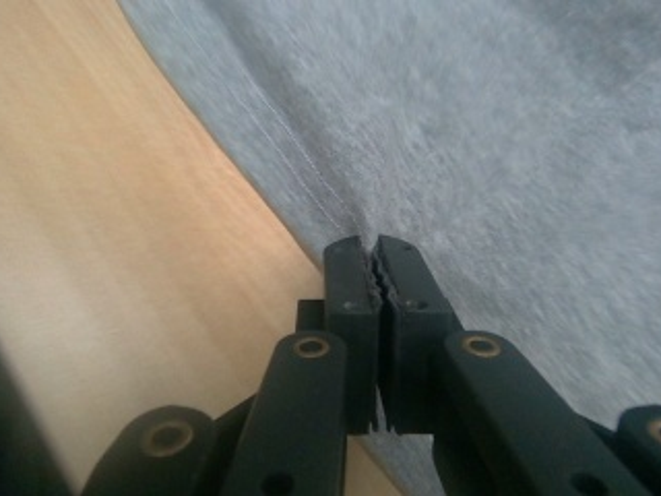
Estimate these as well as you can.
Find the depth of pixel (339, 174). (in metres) Maybe 0.136 metres.
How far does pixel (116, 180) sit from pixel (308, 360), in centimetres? 9.7 centimetres
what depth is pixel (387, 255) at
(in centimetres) Depth: 10.5 centimetres.
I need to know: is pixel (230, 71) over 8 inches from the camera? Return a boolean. False
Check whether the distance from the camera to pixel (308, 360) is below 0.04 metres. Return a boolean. False
